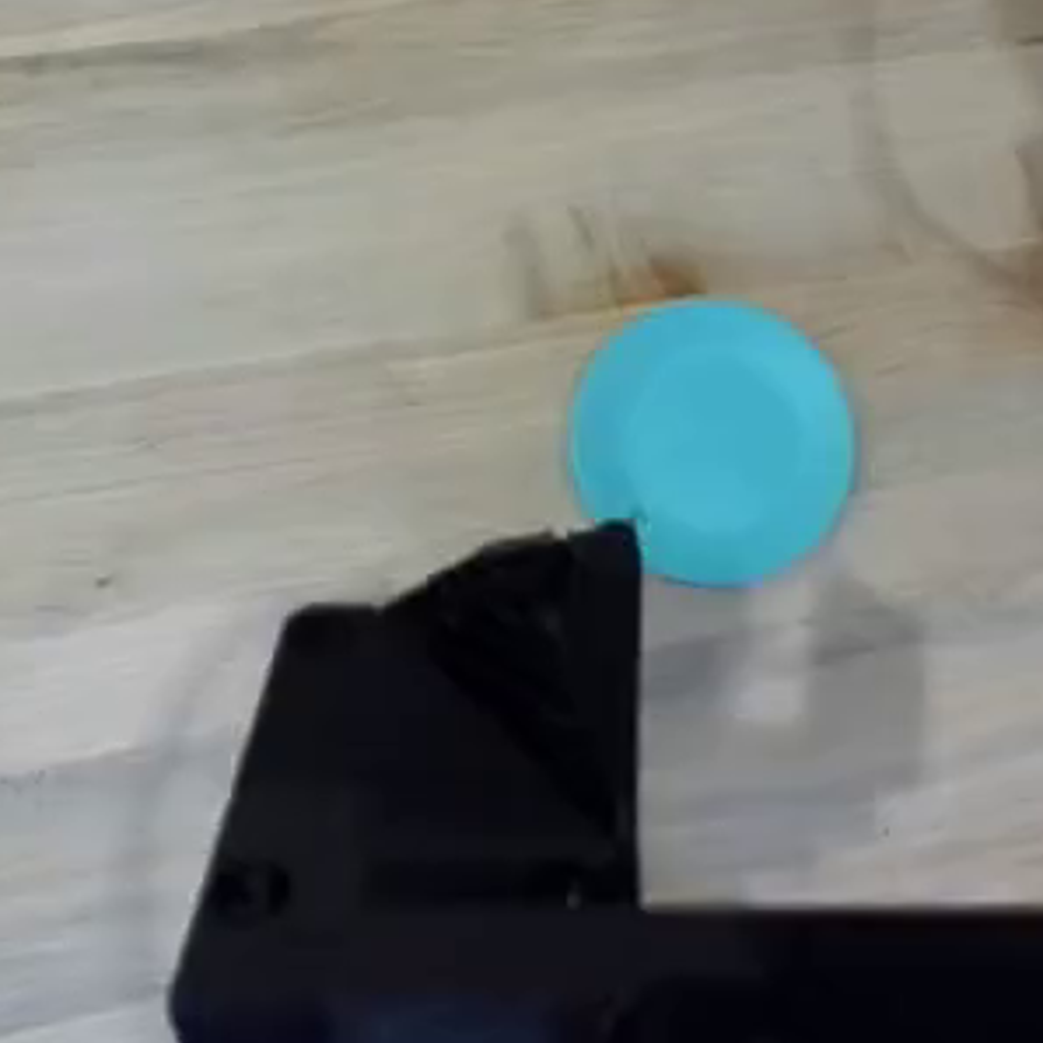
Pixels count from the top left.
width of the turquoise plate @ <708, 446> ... 4.6 inches.
